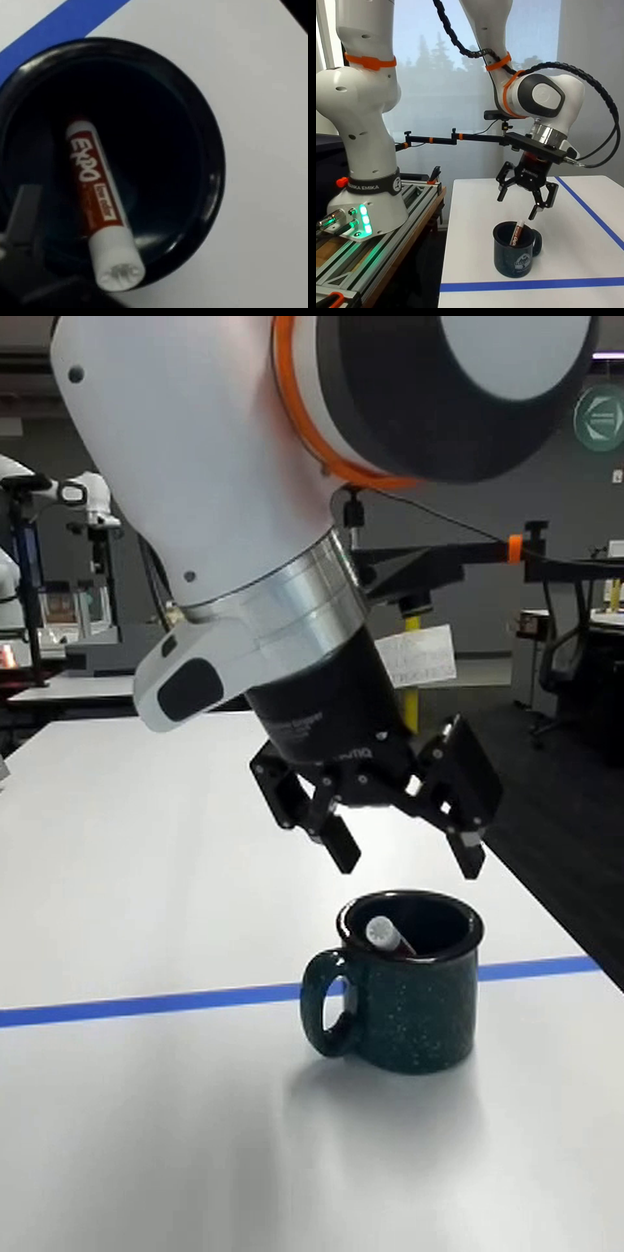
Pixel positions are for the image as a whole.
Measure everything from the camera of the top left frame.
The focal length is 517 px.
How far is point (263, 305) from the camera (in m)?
0.32
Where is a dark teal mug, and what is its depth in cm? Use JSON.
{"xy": [213, 171], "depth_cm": 21.7}
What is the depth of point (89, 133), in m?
0.25
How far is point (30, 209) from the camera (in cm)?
13.8
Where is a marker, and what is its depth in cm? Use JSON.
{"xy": [100, 200], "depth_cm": 21.5}
